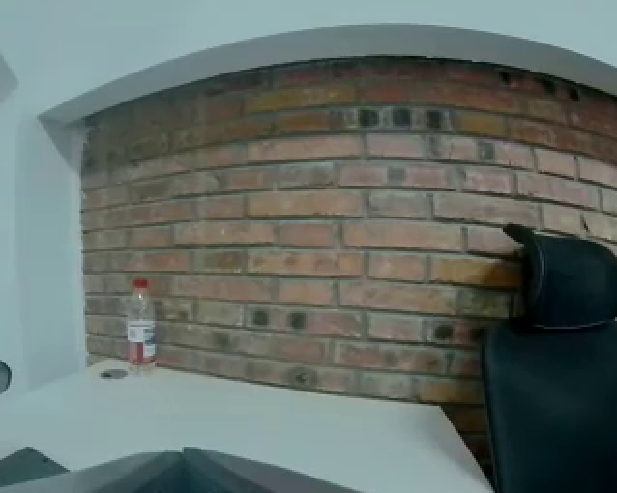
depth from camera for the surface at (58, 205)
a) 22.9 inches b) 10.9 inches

a

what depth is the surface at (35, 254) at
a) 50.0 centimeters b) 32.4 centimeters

a

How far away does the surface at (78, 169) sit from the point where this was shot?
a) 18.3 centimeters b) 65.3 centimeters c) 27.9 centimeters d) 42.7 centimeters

b

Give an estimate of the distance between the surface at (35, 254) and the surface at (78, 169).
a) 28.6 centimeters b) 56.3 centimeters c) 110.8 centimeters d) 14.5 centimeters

a

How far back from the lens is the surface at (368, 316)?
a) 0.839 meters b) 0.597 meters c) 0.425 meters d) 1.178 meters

b

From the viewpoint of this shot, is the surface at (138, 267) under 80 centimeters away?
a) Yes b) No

a

